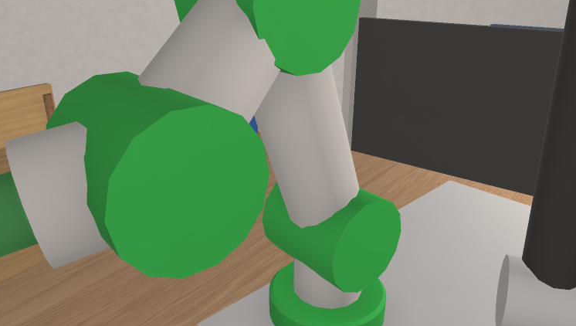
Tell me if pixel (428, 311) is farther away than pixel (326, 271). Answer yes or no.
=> Yes
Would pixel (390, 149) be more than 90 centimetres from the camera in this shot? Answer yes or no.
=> Yes
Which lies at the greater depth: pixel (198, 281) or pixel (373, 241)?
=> Pixel (198, 281)
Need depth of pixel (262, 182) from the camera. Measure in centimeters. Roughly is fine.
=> 28 centimetres
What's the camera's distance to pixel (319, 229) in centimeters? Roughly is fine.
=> 44 centimetres
